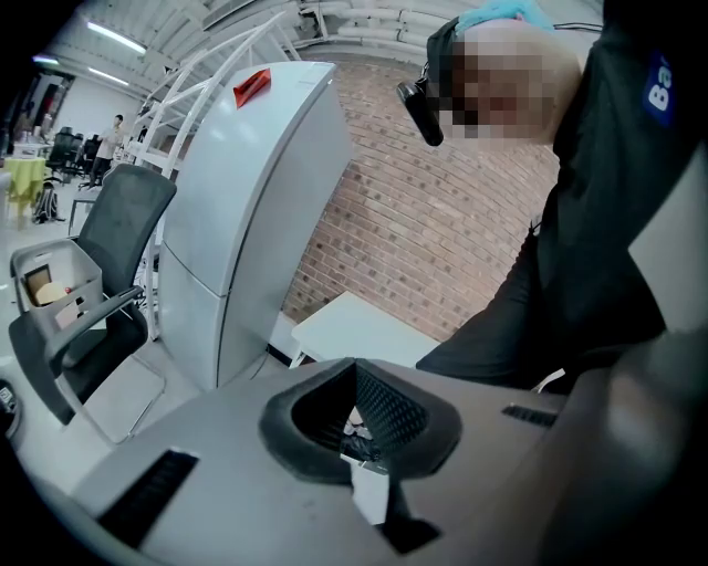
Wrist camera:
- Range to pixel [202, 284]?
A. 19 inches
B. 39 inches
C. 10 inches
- A
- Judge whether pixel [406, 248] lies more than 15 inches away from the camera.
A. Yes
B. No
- A
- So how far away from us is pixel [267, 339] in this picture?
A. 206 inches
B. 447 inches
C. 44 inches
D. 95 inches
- C
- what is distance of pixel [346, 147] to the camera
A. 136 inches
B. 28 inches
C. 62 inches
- B
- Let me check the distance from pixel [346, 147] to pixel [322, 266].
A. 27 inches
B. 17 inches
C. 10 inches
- A
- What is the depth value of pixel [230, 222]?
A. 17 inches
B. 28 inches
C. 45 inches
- A
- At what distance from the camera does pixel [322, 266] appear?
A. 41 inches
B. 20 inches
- A
